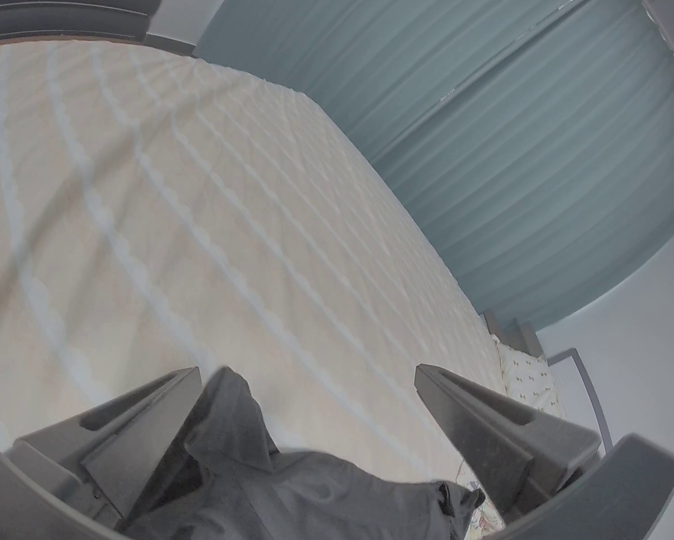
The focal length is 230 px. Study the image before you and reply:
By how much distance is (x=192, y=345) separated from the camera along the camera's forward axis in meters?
0.158

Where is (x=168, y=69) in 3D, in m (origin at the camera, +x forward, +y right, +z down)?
(0.268, -0.295, -0.366)

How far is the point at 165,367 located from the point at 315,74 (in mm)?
1627

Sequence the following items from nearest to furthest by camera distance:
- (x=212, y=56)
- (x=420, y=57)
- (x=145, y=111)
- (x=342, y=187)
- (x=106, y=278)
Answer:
(x=106, y=278)
(x=145, y=111)
(x=342, y=187)
(x=420, y=57)
(x=212, y=56)

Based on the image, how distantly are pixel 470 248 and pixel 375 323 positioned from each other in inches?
50.66

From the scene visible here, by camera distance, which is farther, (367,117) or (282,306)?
(367,117)

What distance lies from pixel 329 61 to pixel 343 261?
1.416 m

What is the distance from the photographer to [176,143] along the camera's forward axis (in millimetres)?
231

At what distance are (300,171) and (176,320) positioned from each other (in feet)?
1.245

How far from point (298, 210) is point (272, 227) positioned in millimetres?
82

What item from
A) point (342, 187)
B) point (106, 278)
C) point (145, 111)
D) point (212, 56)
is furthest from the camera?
point (212, 56)

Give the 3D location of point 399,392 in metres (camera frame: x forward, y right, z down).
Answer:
(0.330, 0.096, 0.184)

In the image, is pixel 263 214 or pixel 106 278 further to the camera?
pixel 263 214

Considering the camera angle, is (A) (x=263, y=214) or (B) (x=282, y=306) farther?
(A) (x=263, y=214)

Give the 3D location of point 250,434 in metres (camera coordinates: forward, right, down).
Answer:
(0.145, -0.059, 0.122)

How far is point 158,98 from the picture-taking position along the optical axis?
22.7 centimetres

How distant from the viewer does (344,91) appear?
3.828 feet

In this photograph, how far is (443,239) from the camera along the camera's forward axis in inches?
55.44

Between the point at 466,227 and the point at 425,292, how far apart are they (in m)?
0.924

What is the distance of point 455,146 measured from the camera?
1.141m

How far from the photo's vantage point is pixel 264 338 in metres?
0.212

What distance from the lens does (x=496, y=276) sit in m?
1.409

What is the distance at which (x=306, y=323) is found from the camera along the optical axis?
0.262 m
